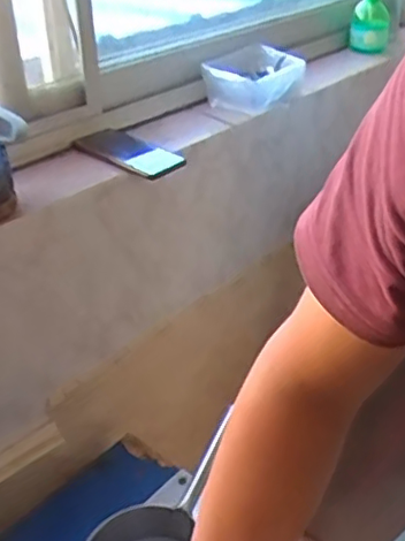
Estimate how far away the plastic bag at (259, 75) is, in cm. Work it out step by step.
Opposite edges: (207, 98), (305, 61)
Actual span ≈ 19.0 cm
Span in the image = √((305 − 207)² + (98 − 61)²) = 105 px
Focal length ≈ 660 px
Depth = focal length × actual span ÷ span in the image = 660 × 19.0 ÷ 105 = 119.4 cm
